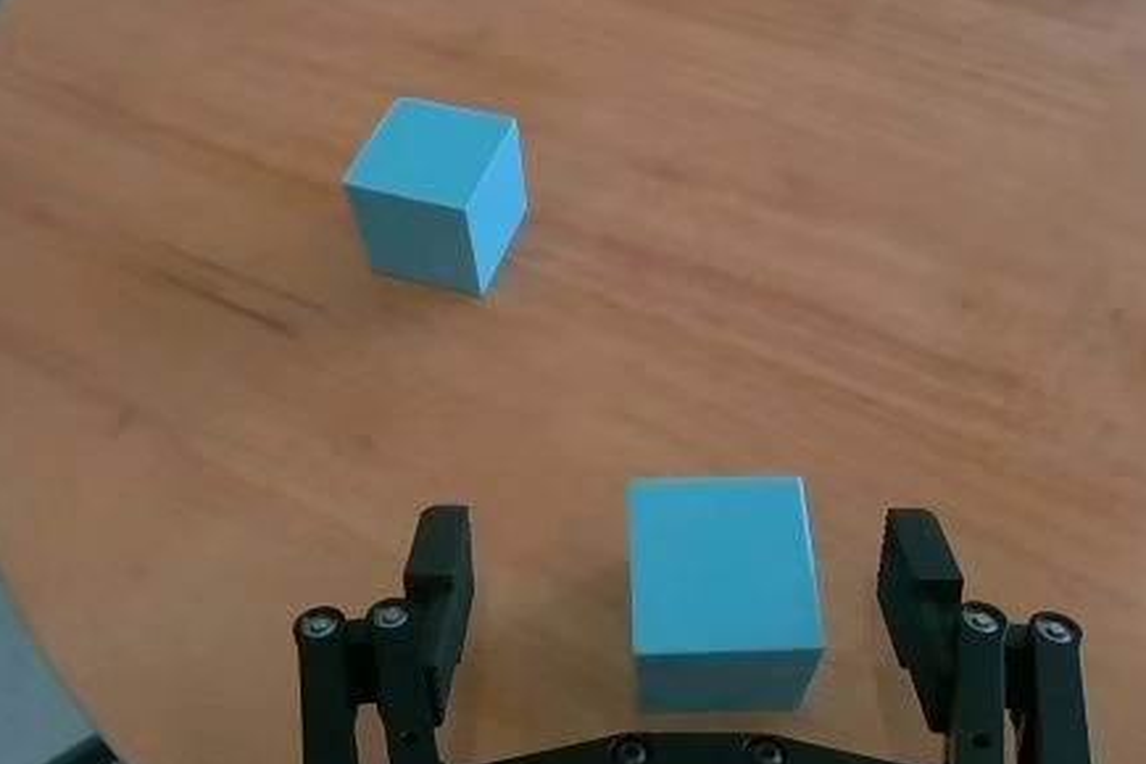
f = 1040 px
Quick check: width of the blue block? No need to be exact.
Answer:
29 mm
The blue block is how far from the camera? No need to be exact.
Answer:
161 mm
